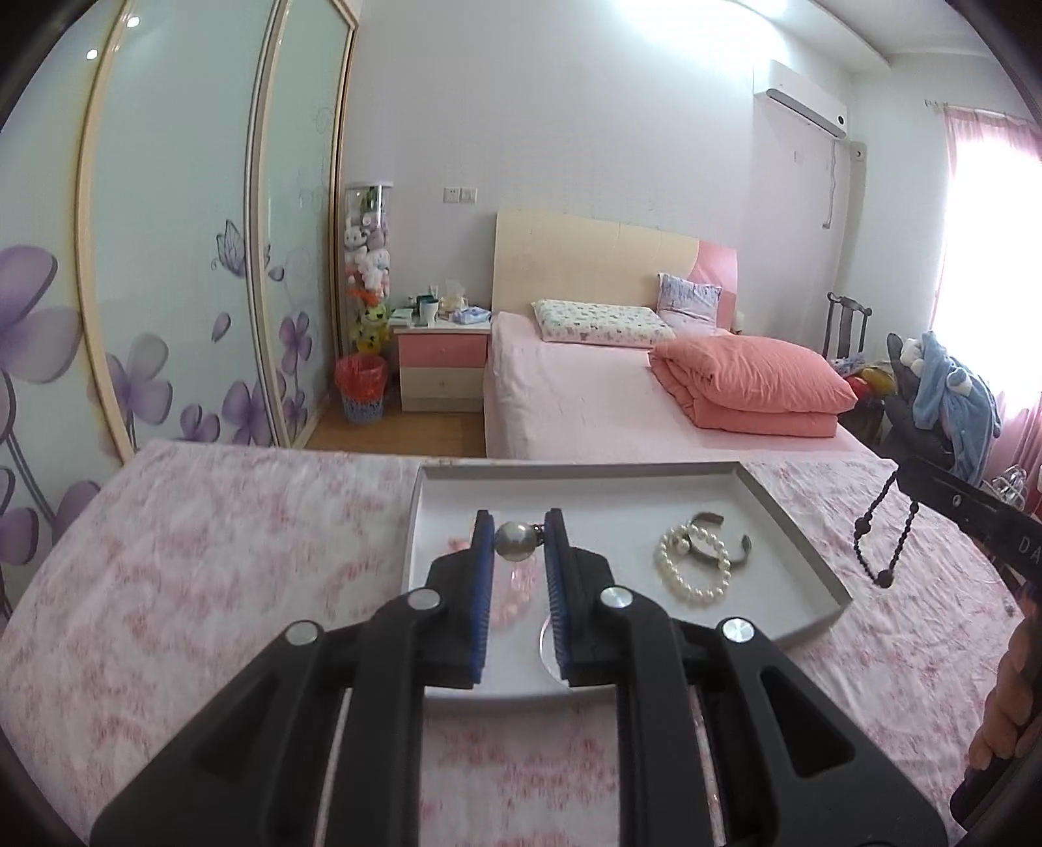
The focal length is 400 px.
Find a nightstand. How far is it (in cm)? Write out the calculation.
Pixel: (443, 357)
Opposite edges: (441, 411), (442, 320)
Size in pixels = √((442 - 441)² + (411 - 320)²) = 91 px
Real size ≈ 46.6 cm
Distance from the camera = focal length · real size / size in pixels = 400 · 46.6 / 91 = 204.8 cm
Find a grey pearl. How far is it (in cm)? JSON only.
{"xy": [515, 542], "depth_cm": 12.0}
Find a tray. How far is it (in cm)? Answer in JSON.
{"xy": [617, 510], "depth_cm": 35.5}
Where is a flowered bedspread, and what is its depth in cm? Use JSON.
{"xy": [200, 551], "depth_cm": 24.9}
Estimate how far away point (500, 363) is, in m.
1.603
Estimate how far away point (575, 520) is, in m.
0.340
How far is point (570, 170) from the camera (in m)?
1.841
